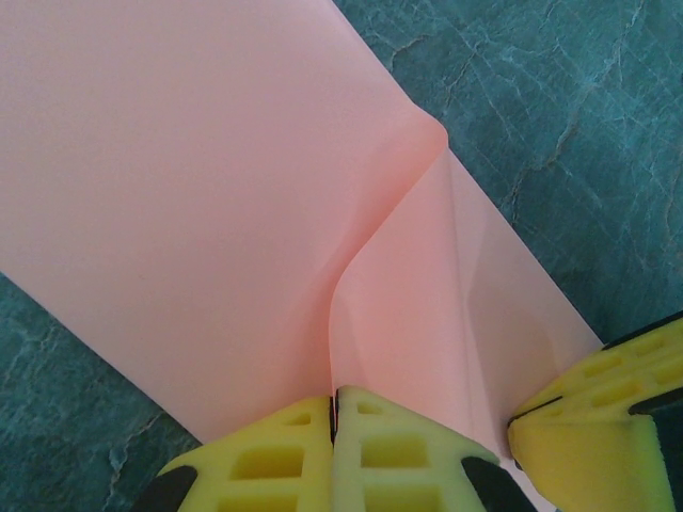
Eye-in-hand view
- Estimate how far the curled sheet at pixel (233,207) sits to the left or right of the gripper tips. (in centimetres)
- 2.4 centimetres left
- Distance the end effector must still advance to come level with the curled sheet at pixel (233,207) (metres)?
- 0.018 metres
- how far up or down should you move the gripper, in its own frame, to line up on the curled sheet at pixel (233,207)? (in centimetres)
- 4.2 centimetres up
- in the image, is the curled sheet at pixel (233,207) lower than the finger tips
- no
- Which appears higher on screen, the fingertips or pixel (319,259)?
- pixel (319,259)
